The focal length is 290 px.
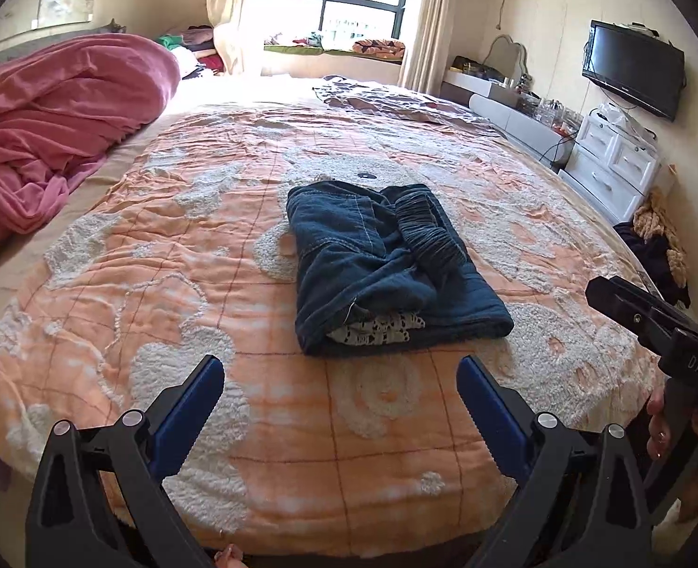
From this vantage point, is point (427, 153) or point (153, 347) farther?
point (427, 153)

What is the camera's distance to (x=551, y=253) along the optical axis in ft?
1.222

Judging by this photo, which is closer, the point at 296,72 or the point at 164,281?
the point at 164,281

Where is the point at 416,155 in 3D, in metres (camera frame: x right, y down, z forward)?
(0.147, -0.275, 0.565)

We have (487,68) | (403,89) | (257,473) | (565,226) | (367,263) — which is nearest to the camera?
(257,473)

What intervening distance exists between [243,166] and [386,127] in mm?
451

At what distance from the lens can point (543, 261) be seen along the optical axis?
0.353 m

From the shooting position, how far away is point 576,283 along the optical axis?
0.329 meters

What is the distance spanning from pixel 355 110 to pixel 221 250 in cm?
74.7

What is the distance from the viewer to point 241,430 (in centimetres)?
15.4

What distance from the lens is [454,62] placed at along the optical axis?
2202mm

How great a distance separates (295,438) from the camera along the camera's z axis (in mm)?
158

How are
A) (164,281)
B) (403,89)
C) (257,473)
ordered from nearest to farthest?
(257,473) < (164,281) < (403,89)

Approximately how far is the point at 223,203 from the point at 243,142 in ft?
0.858

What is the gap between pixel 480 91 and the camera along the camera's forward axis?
182.6 centimetres

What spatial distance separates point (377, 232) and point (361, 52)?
2.927 m

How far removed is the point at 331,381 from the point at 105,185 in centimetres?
53.0

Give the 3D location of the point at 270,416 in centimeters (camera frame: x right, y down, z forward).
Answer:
(-4.9, 8.3, 16.3)

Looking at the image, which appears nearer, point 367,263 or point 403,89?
point 367,263

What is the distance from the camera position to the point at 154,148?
47.7 cm

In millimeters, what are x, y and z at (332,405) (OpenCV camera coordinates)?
(-10, 79, 175)

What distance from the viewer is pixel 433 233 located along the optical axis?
0.722ft

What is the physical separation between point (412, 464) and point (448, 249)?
15.5 centimetres
